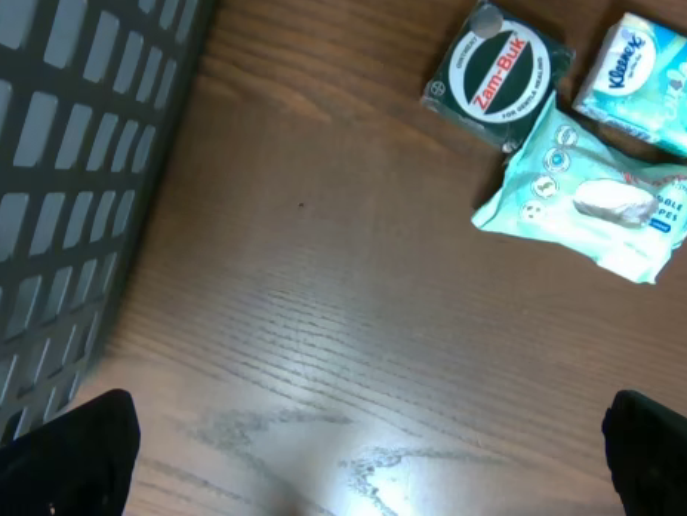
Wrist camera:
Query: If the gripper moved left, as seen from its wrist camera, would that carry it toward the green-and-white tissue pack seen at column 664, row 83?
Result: no
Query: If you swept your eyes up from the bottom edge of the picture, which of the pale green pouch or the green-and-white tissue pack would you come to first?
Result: the pale green pouch
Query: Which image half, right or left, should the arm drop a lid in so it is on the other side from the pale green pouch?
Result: left
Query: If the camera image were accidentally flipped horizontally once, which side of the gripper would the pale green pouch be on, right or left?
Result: left
